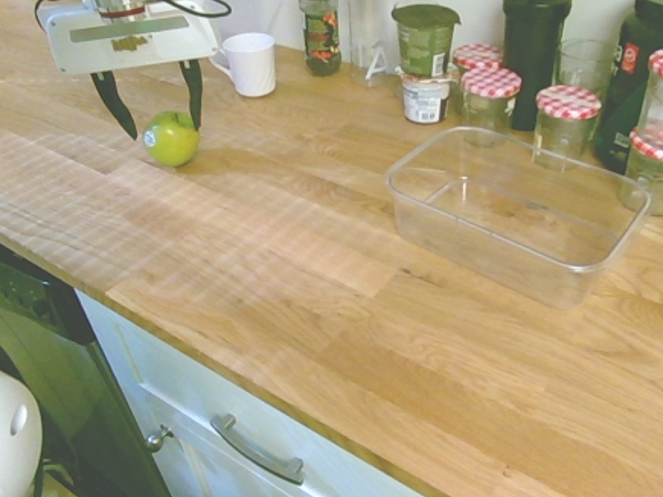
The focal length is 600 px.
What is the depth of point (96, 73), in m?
0.75
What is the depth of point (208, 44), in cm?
74.1
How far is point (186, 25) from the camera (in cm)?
72.6
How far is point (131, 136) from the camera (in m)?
0.80
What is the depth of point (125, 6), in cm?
69.7
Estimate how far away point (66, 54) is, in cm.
72.8
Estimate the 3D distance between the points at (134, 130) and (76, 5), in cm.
16.7
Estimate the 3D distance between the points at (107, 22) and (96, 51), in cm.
4.0
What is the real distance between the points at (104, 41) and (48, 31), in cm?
6.3
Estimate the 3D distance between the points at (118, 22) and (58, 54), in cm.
8.5
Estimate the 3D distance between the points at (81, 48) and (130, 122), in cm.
10.9
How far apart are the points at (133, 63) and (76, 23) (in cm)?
7.3
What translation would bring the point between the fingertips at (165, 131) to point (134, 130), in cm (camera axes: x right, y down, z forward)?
-3.9, -0.1, -0.5
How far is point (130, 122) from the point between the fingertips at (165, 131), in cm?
4.5
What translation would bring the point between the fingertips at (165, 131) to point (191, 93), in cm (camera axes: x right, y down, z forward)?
4.7, -4.4, -3.5
